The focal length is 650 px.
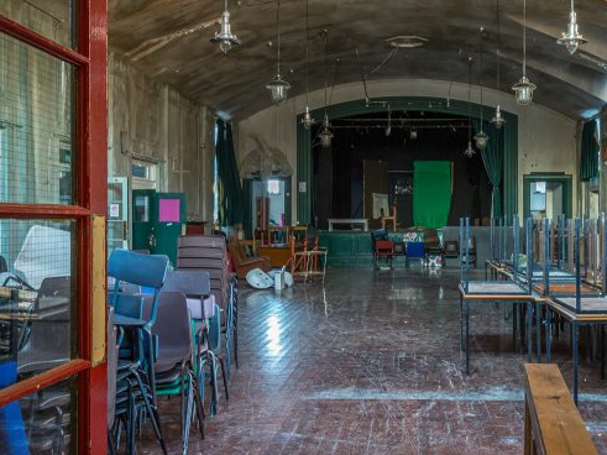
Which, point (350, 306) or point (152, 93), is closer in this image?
point (350, 306)

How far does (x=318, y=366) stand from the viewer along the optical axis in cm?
509

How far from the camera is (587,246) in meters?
6.23

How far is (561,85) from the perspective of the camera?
513 inches

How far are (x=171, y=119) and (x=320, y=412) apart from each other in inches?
361

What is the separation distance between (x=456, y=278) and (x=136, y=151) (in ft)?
19.8

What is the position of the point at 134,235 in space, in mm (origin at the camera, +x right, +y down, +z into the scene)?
(-2619, 121, 10787)

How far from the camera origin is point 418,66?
14.6 meters

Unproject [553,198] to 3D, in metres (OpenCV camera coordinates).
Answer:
(6.48, -0.75, 16.23)

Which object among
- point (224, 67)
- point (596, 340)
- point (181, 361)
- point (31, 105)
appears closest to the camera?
point (31, 105)

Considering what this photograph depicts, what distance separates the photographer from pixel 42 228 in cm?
142

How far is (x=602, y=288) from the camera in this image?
4.81 meters

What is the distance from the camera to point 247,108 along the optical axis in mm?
16037

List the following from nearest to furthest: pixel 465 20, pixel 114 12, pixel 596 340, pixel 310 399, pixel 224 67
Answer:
1. pixel 310 399
2. pixel 596 340
3. pixel 114 12
4. pixel 465 20
5. pixel 224 67

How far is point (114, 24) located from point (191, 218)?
5.67 meters

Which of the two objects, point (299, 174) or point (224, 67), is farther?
point (299, 174)

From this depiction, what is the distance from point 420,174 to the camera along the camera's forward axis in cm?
2068

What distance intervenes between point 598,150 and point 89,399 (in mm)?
13645

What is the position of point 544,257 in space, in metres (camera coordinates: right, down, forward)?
(1.82, 0.23, 4.73)

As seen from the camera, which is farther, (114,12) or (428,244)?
(428,244)

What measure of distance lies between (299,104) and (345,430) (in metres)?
14.1

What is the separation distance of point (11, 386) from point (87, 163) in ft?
1.56

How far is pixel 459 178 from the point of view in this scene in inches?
832
